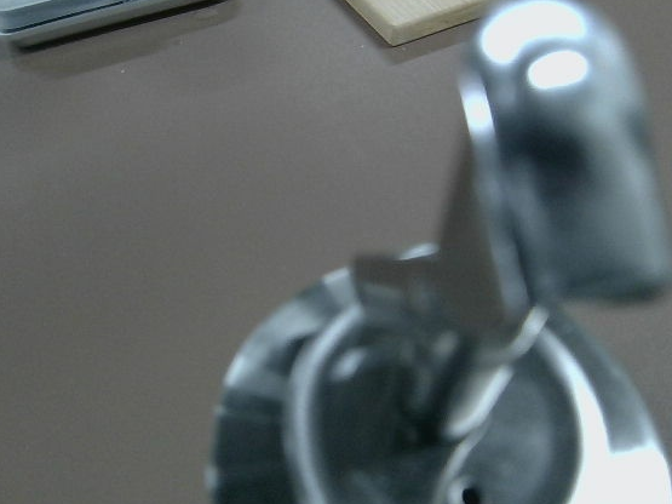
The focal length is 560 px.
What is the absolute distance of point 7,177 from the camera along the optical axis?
350 millimetres

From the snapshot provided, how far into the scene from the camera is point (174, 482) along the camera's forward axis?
0.777 ft

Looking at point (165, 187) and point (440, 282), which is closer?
point (440, 282)

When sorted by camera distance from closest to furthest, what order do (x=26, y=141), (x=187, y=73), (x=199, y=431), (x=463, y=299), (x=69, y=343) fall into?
1. (x=463, y=299)
2. (x=199, y=431)
3. (x=69, y=343)
4. (x=26, y=141)
5. (x=187, y=73)

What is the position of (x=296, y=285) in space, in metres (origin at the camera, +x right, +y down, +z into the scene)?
(-0.021, 0.017, 0.293)

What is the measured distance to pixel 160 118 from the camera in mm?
378

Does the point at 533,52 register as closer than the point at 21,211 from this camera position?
Yes

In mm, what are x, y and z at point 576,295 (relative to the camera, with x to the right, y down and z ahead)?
(44, 8, 102)

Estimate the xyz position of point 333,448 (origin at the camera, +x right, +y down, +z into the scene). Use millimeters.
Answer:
(-1, 65, 187)

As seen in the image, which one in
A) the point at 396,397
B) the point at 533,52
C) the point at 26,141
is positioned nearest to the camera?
the point at 533,52

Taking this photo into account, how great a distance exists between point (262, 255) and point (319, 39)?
20.6 centimetres

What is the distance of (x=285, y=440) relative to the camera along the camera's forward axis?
0.642 feet

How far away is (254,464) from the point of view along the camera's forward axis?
0.662 feet

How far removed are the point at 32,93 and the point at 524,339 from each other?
0.397 meters

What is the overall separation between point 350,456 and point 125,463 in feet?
0.375

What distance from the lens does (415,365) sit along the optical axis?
0.181m

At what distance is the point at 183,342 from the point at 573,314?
0.629 ft

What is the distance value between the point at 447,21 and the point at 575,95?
346 millimetres

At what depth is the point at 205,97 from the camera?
390 millimetres

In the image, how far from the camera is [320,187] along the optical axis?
334mm

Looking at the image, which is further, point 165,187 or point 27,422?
point 165,187

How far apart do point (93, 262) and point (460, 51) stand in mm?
291

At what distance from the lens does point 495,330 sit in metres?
0.126
